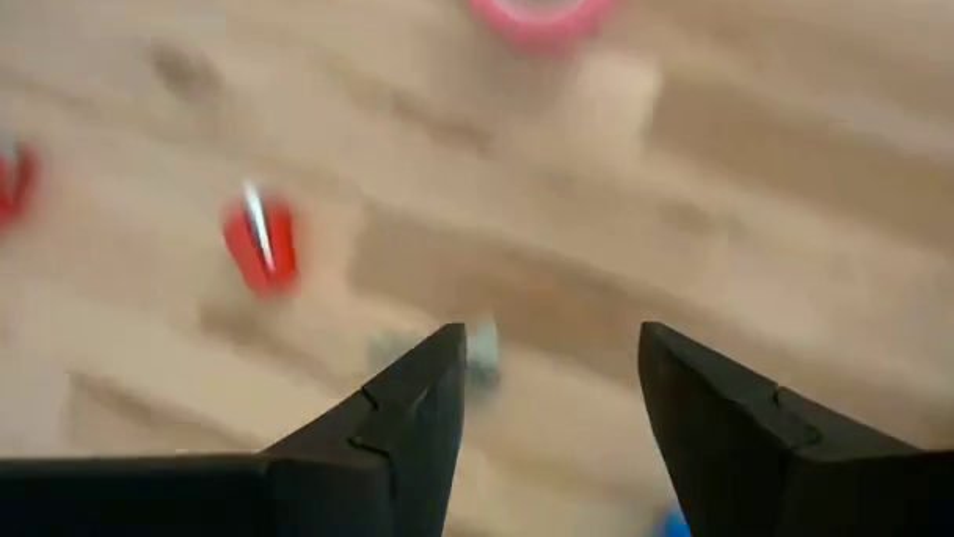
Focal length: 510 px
Q1. Should the end effector go left or right so it's aligned with the small grey remover seen at [479, 349]?
A1. left

Q2. Up-down offset from the TCP line to the small grey remover seen at [479, 349], per the wrist camera (m)?
A2. down: 0.065

Q3. How much distance separates the camera from the small grey remover seen at [479, 349] (m)? Leave out the unit.
A3. 0.230

